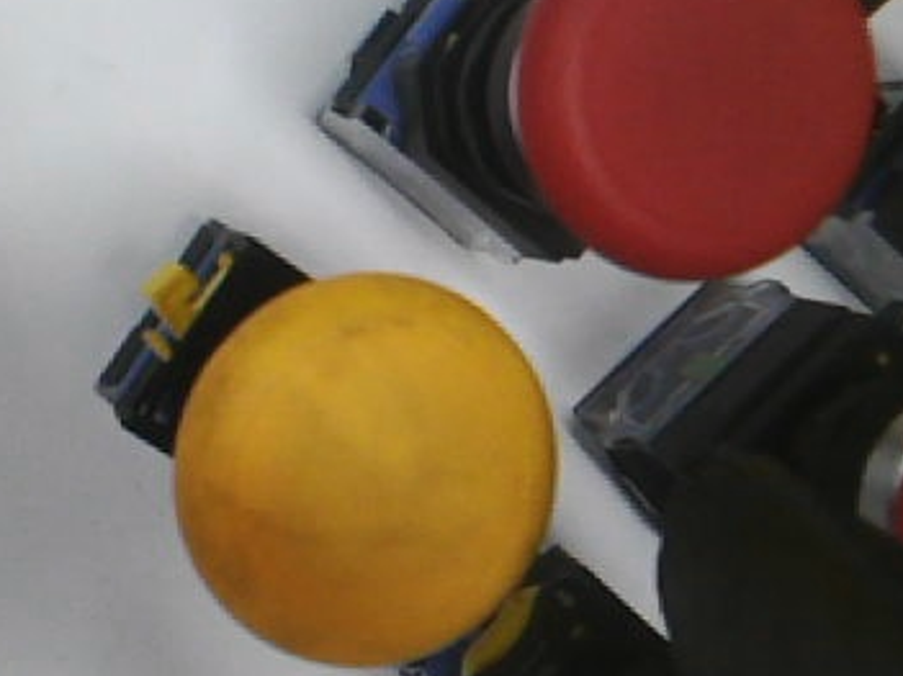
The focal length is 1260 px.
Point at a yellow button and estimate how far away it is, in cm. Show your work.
Location: (364, 466)
Endpoints: (226, 609), (506, 329)
Apparent span = sqrt((506 - 226)**2 + (609 - 329)**2) = 396 px
Physical span ~ 3.8 cm
Depth = focal length * physical span / apparent span = 1260 * 3.8 / 396 = 12.1 cm
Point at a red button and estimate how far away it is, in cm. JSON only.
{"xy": [693, 78], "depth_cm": 12.4}
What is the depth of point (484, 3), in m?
0.160
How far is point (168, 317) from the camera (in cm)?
15.9
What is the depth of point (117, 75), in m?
0.186
